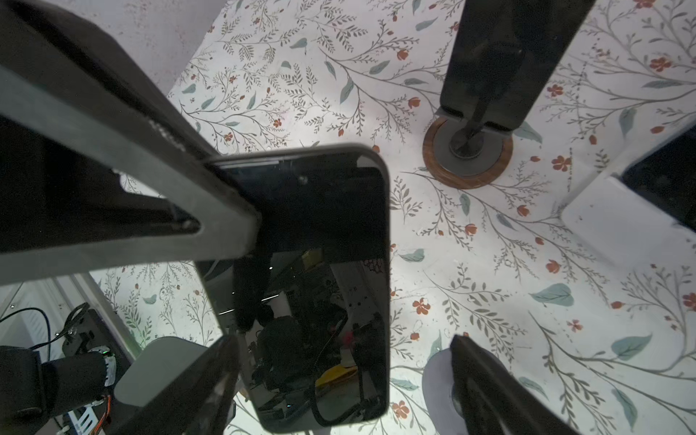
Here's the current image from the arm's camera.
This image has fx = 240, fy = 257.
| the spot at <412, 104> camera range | 314 millimetres |
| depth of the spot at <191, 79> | 455 millimetres |
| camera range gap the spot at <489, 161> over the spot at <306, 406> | 148 millimetres |
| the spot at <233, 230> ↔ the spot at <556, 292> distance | 288 millimetres |
